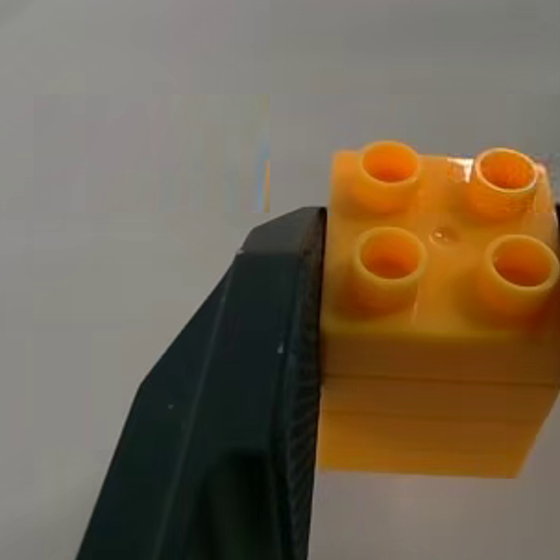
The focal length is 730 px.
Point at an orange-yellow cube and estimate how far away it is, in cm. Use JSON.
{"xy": [440, 307], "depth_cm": 8.7}
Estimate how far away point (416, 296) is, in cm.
8.8
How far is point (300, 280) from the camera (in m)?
0.075
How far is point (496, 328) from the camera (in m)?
0.085
